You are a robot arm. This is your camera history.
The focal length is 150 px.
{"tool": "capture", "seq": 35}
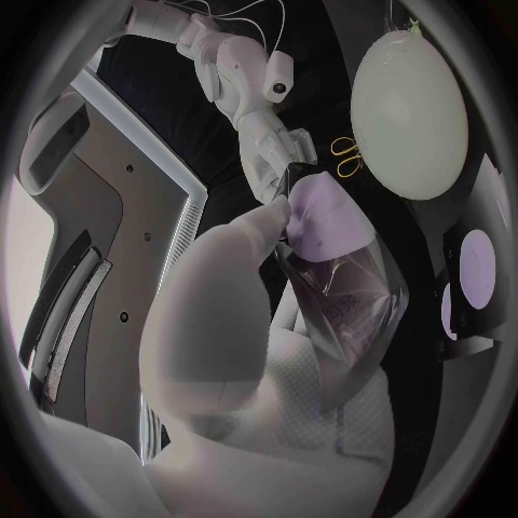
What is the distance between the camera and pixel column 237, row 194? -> 1.22m.
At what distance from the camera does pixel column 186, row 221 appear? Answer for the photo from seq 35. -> Roughly 1.34m from the viewpoint.
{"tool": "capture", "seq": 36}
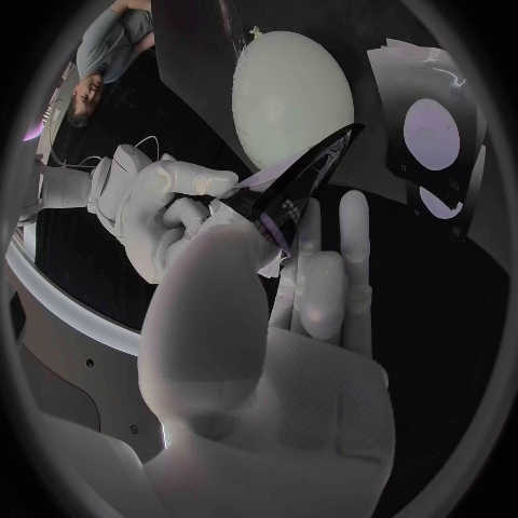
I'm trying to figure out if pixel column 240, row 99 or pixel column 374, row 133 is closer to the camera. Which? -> Pretty sure it's pixel column 240, row 99.
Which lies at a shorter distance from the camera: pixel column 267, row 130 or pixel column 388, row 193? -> Pixel column 267, row 130 is nearer.
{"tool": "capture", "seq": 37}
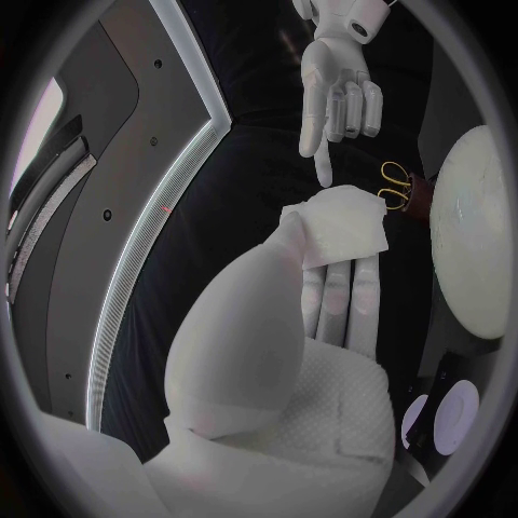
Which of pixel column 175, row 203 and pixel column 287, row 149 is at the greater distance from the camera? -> Pixel column 175, row 203 is deeper.
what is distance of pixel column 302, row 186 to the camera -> I'd estimate 0.76m.
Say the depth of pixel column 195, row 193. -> 1.06m or so.
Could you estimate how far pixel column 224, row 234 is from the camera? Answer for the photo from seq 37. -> About 0.82m.
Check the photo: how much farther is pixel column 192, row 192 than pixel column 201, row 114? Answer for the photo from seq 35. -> Around 0.47m, I think.
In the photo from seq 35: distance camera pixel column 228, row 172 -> I'd estimate 1.36m.
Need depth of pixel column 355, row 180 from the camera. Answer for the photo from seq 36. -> Roughly 0.27m from the viewpoint.
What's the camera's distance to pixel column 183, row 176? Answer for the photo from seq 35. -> Approximately 1.32m.
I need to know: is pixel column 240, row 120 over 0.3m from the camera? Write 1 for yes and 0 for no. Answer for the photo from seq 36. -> 0
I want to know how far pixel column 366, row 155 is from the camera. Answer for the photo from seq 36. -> Depth: 0.20m.
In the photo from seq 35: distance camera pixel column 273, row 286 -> It's roughly 0.75m from the lens.
